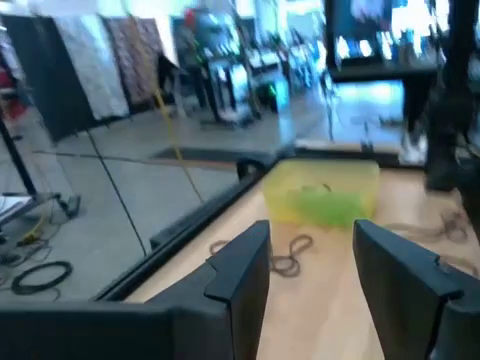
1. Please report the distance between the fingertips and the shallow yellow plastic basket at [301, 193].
~406 mm
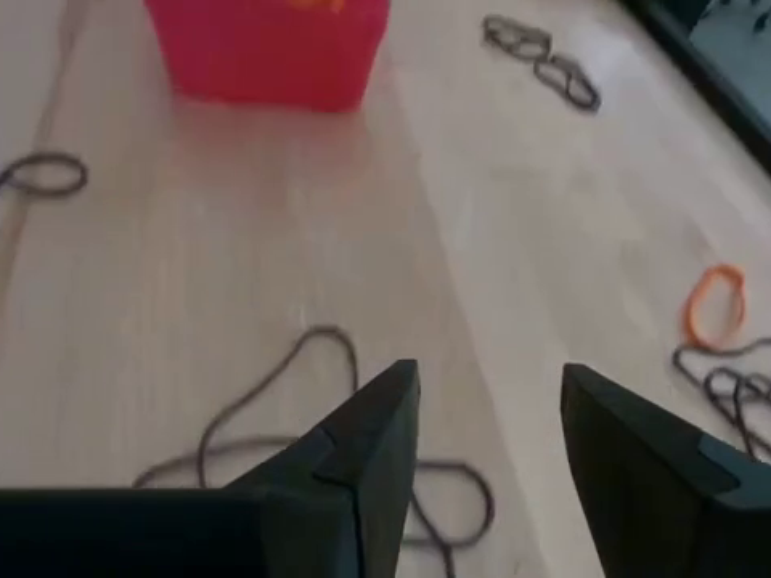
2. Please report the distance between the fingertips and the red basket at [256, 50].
~252 mm
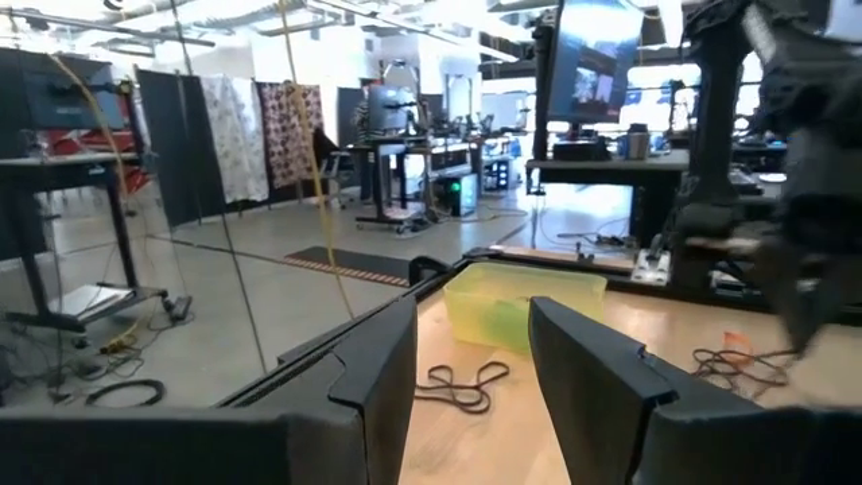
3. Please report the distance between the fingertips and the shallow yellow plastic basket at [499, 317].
~415 mm
